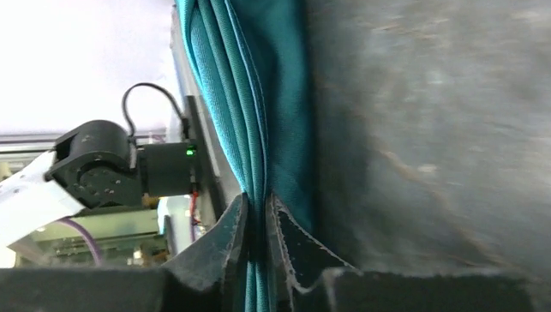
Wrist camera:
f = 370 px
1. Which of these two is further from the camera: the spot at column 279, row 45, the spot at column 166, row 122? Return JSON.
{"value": "spot at column 166, row 122"}
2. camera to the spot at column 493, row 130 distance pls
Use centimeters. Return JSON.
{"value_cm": 9.5}
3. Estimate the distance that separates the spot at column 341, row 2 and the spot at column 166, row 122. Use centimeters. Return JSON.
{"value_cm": 67.2}
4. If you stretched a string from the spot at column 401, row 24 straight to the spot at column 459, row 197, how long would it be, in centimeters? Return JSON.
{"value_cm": 5.9}
